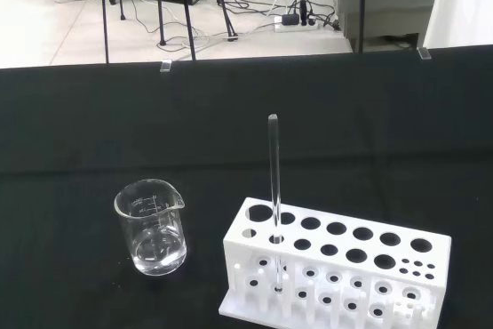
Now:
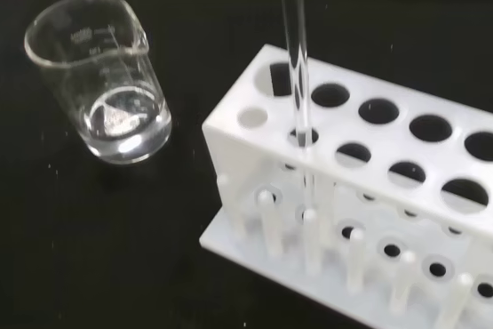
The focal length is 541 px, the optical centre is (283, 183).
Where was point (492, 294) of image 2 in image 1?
[381, 314]
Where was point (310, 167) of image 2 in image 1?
[282, 253]
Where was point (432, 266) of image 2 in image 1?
[349, 304]
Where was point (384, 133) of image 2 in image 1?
[315, 233]
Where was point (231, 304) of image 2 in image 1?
out of view
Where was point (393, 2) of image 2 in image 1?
[303, 168]
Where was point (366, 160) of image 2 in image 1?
[309, 246]
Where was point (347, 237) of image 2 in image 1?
[302, 297]
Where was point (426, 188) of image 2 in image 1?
[339, 255]
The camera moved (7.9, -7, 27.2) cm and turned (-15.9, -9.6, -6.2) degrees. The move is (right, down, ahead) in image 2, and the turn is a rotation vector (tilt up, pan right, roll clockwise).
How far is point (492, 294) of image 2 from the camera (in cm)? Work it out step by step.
In image 1: (381, 314)
Lens distortion: small
Without the rotation = (381, 314) rotated by (15.9, 9.6, 6.2) degrees = (467, 178)
Shift in y = 178 - 294 = -116 px
Pixels from centre = 178 - 183 = -5 px
Depth = (focal length * move down - pixels from centre * move ahead) / shift = (541 * (-7) - (-5) * 27.2) / (-116) = (-3787 - (-136)) / (-116) = -3651 / (-116) = 31.5 cm
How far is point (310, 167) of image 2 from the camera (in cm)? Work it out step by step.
In image 1: (282, 253)
Lens distortion: small
Without the rotation = (282, 253) rotated by (15.9, 9.6, 6.2) degrees = (375, 106)
Shift in x = 375 - 310 = 65 px
Pixels from centre = 375 - 283 = 92 px
Depth = (focal length * move right - pixels from centre * move ahead) / shift = (541 * 7.9 - 92 * 27.2) / 65 = (4273.9 - 2502.4) / 65 = 1771.5 / 65 = 27.3 cm
